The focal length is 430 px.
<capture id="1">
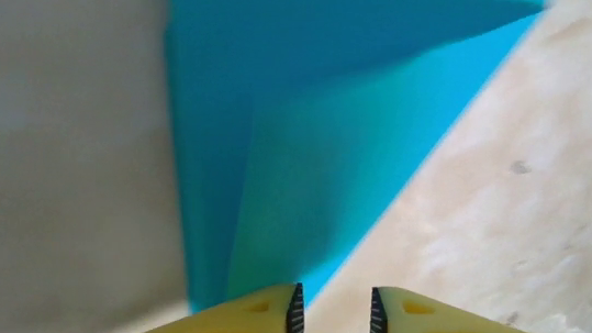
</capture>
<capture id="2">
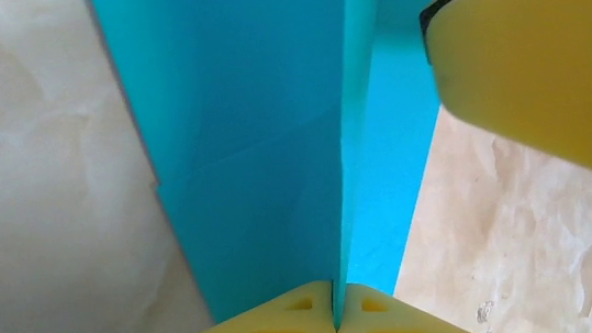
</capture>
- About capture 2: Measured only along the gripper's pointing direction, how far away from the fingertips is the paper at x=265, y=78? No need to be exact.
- 27 mm
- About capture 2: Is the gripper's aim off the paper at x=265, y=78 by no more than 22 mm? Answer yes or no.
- no
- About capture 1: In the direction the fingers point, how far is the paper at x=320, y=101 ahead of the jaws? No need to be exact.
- 18 mm
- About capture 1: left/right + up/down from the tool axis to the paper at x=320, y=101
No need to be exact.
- left 4 mm / up 40 mm
